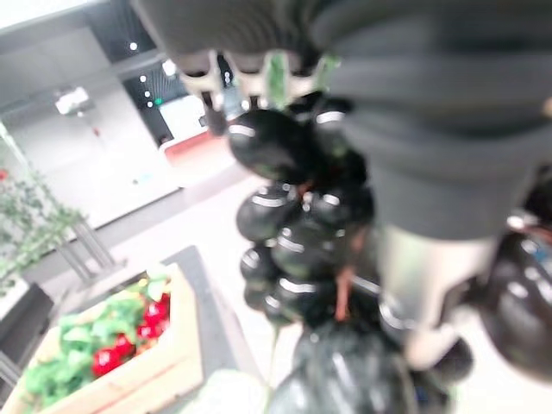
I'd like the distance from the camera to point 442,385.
I'd estimate 84 mm.
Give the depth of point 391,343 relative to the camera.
That's 78 mm.
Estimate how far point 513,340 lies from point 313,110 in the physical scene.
Looks like 82 mm.
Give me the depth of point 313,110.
The depth is 81 mm.
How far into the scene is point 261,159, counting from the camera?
About 83 mm from the camera.
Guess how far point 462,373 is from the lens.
Depth: 84 mm.
